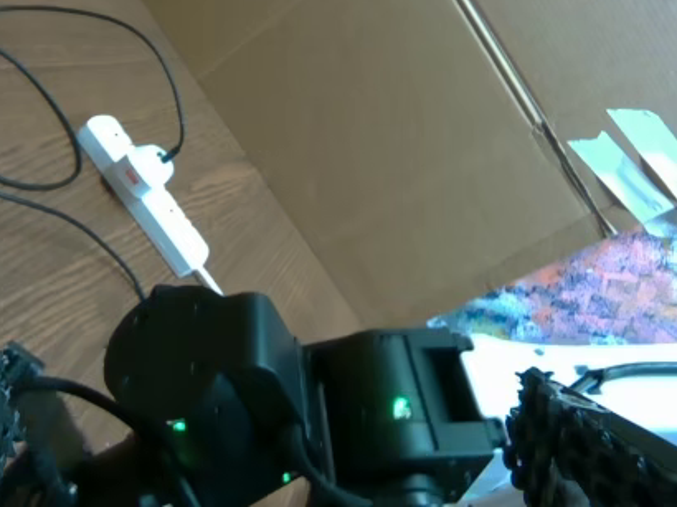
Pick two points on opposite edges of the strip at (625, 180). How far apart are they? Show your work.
True span ≈ 16.4 cm
Edge pixels: (587, 139), (658, 215)
Span in the image = √((658 - 587)² + (215 - 139)²) = 104 px
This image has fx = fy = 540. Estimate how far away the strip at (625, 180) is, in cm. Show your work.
Distance from the camera = focal length · true span / span in the image = 540 · 16.4 / 104 = 85.2 cm
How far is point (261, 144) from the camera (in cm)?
97.0
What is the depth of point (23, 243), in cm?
46.1
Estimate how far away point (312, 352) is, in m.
0.287
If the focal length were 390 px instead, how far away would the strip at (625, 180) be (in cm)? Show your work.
Distance from the camera = focal length · true span / span in the image = 390 · 16.4 / 104 = 61.5 cm
